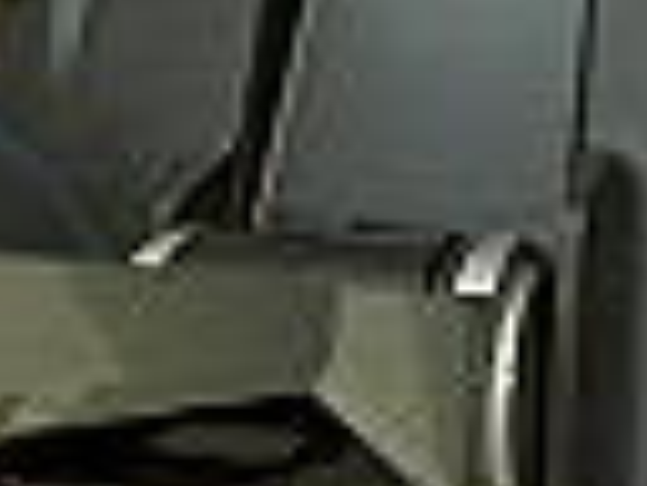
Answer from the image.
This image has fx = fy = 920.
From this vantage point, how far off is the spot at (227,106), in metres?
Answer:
0.513 m
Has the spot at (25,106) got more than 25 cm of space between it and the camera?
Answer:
yes
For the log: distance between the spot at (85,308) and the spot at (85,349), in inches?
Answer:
0.3 in
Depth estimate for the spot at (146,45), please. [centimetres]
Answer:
55.0 cm
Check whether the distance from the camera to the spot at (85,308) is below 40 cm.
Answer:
yes
